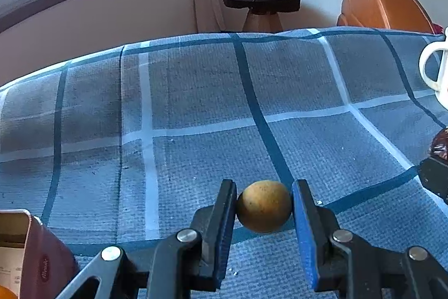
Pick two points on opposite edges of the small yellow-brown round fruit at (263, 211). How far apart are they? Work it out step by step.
Actual size ≈ 2.5 cm
Opposite edges: (261, 233), (267, 179)
Size in the image = √((267 − 261)² + (233 − 179)²) = 54 px
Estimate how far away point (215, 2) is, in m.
2.161
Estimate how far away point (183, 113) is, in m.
0.234
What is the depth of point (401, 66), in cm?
30.5
